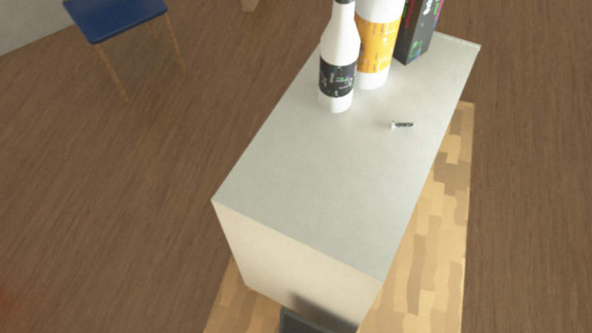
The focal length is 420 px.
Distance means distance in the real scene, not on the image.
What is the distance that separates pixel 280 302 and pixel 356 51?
2.127ft

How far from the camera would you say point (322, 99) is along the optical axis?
733mm

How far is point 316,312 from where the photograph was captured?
0.926 m

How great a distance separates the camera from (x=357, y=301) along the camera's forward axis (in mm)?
715

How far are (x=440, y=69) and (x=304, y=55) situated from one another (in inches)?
75.01

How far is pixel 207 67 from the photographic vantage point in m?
2.584

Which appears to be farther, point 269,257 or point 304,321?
point 304,321

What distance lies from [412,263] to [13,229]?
1922mm

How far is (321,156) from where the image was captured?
700mm

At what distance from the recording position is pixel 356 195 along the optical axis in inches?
25.98

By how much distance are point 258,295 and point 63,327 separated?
4.013ft

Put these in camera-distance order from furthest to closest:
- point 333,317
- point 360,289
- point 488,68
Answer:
1. point 488,68
2. point 333,317
3. point 360,289

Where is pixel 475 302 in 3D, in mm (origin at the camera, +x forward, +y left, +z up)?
(1821, -772, -587)

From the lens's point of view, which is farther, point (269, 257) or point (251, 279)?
point (251, 279)

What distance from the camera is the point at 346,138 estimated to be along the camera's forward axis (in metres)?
0.718

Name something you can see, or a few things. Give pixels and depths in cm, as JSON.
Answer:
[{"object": "bolt", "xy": [400, 124], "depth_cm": 71.9}, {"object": "bottle", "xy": [339, 55], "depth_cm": 63.2}]

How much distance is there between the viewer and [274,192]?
2.180ft

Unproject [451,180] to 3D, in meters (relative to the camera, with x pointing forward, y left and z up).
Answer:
(1.210, -0.444, -0.040)
